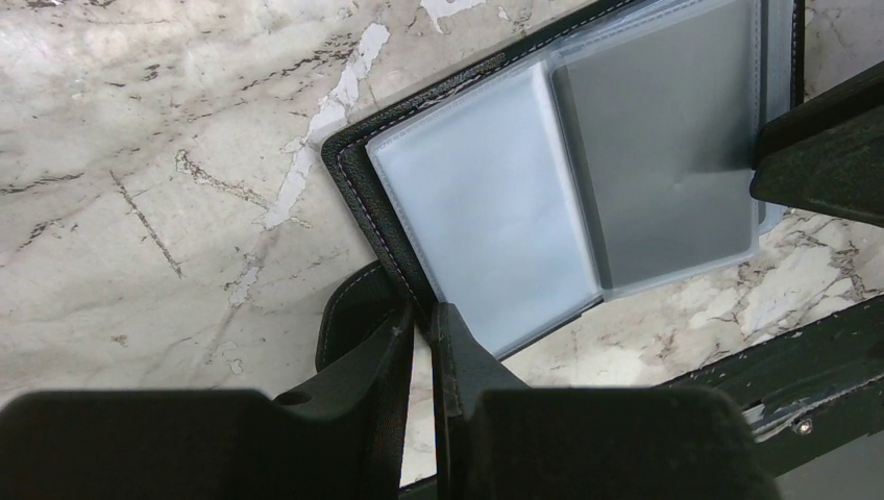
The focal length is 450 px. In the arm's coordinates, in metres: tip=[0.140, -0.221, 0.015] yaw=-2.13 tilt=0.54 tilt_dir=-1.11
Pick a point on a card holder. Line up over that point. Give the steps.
Card holder: at (544, 181)
Spot straight below the gripper: (418, 301)
Error right in the picture ~ 0.042 m
Error up in the picture ~ 0.040 m
Picture right, in the arm's axes = (cos(yaw), sin(yaw)) = (cos(-2.13), sin(-2.13)) = (-0.531, -0.848)
Picture up, in the arm's axes = (-sin(yaw), cos(yaw)) = (0.848, -0.531)
Move = error right * picture right + error up * picture up = 0.042 * (-0.531, -0.848) + 0.040 * (0.848, -0.531) = (0.012, -0.057) m
Goal = tip + move = (0.140, -0.221) + (0.012, -0.057) = (0.152, -0.278) m
Distance to move = sqrt(0.012**2 + (-0.057)**2) = 0.058 m
Lined up before the move (within 0.02 m)? 0.058 >= 0.02, so no
